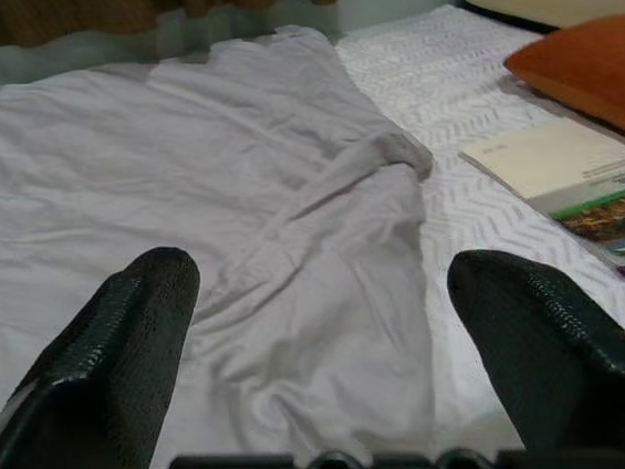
Straight-line distance, pixel x=467, y=47 to pixel x=20, y=243, in cm? Round it. 89 cm
At what distance from the camera does pixel x=217, y=75 appear, in cm? Round it. 89 cm
how much farther is pixel x=365, y=82 compared to pixel x=403, y=155
Use cm. Round it. 34 cm
how far away is pixel x=352, y=53 from the camera in this shot
Use cm. Round it. 99 cm
Depth of pixel x=248, y=316 from the viewer, in cm? Round it. 36 cm
